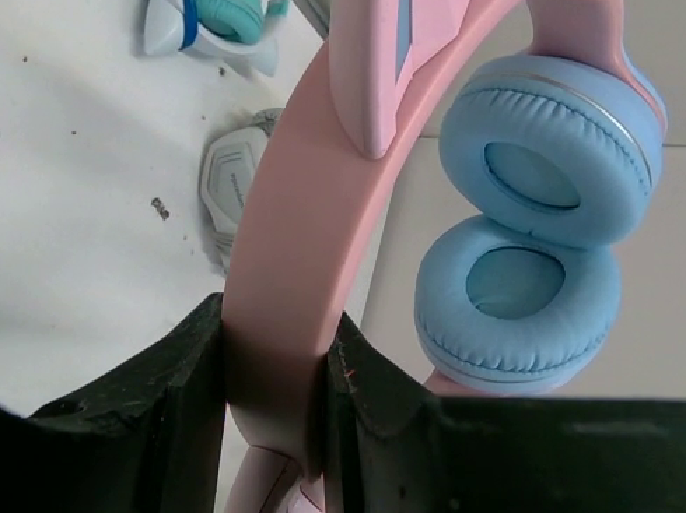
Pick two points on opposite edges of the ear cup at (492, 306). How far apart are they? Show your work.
True size ≈ 7.5 cm
Endpoints: (416, 287), (605, 334)
Size in the image = √((605 − 416)² + (334 − 287)²) = 195 px
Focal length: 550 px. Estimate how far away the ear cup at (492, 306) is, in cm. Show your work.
Distance from the camera = focal length × true size ÷ size in the image = 550 × 7.5 ÷ 195 = 21.2 cm
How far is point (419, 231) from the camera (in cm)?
102.4
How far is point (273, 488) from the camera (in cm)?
12.5
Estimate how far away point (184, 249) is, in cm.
58.9
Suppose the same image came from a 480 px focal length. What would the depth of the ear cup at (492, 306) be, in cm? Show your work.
Distance from the camera = focal length × true size ÷ size in the image = 480 × 7.5 ÷ 195 = 18.5 cm
